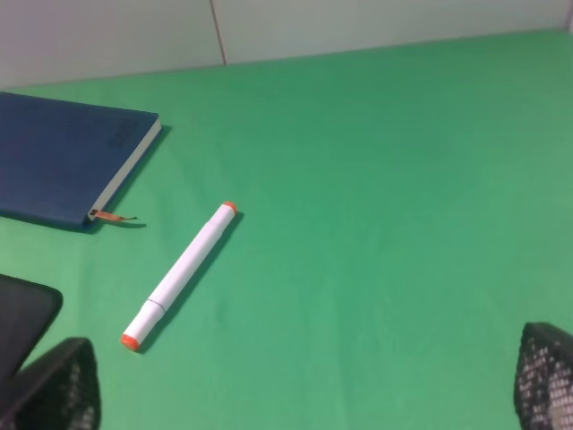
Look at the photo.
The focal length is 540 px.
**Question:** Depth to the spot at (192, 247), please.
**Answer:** ~45.3 cm

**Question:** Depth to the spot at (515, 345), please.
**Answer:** ~38.1 cm

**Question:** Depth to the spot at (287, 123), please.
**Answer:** ~57.9 cm

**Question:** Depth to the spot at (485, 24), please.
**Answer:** ~63.9 cm

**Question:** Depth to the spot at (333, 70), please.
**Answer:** ~63.9 cm

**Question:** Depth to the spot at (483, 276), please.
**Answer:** ~42.2 cm

